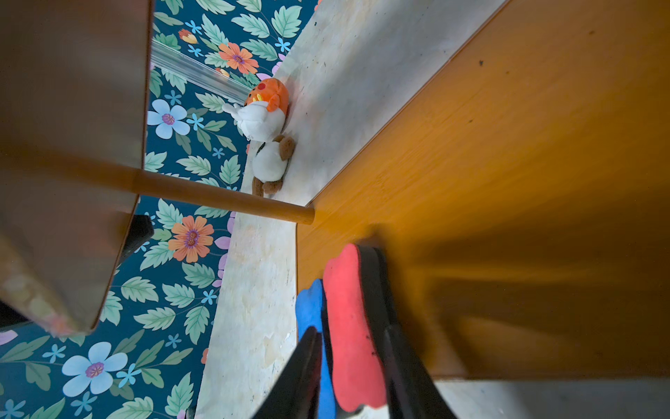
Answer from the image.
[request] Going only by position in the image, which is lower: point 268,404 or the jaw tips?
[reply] point 268,404
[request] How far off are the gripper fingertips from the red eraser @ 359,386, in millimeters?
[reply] about 27 millimeters
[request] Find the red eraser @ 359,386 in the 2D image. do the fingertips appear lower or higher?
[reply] higher
